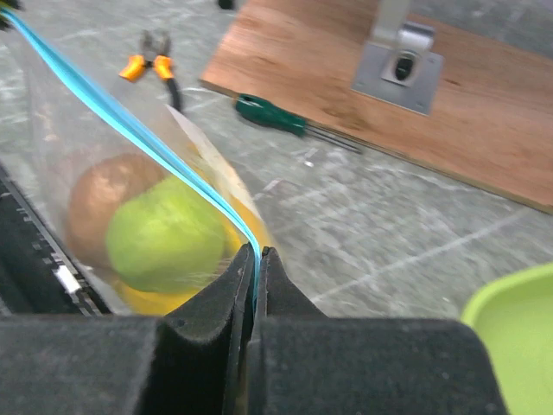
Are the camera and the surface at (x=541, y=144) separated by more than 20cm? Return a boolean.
true
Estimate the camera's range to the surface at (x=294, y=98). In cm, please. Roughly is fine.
44
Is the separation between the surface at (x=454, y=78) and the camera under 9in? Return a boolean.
false
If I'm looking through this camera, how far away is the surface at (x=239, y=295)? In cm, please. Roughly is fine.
9
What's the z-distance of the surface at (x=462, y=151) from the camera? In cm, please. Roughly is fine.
43
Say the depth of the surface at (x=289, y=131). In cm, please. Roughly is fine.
44
